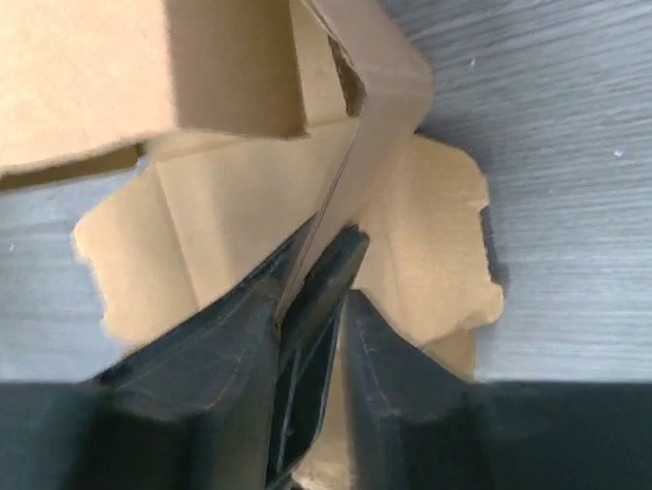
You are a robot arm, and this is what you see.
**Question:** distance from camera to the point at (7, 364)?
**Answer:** 45.5 centimetres.

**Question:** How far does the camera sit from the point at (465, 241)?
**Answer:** 19.9 centimetres.

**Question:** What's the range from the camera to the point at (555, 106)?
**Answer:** 17.0 centimetres.

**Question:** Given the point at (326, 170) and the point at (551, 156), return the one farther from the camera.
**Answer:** The point at (326, 170).

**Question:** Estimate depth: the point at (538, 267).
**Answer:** 19.1 centimetres.

